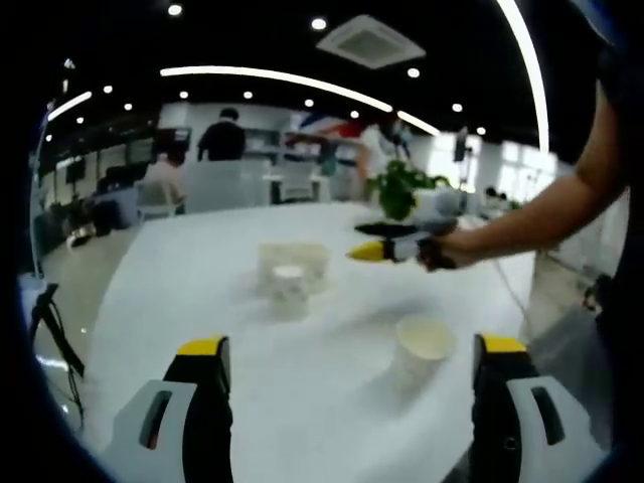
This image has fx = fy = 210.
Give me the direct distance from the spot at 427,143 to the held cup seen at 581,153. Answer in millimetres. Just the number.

not found

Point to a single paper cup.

422,346

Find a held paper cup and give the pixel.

not found

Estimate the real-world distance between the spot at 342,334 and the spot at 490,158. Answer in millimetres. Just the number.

5996

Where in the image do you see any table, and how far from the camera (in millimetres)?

181,303, 317mm

